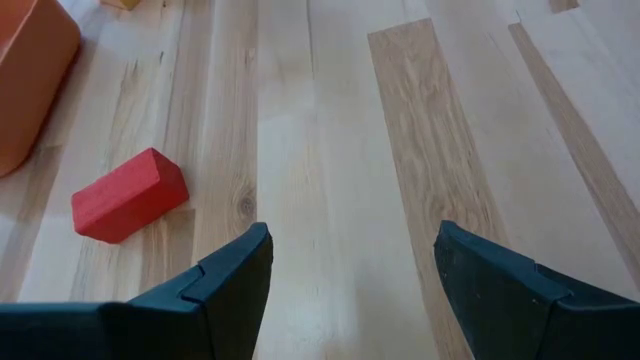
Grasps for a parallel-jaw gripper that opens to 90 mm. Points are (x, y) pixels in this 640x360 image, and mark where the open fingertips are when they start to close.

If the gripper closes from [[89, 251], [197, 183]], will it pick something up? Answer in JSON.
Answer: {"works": true}

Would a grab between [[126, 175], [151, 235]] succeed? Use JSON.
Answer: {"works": true}

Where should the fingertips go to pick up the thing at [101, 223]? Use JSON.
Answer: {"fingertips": [[92, 251], [186, 154]]}

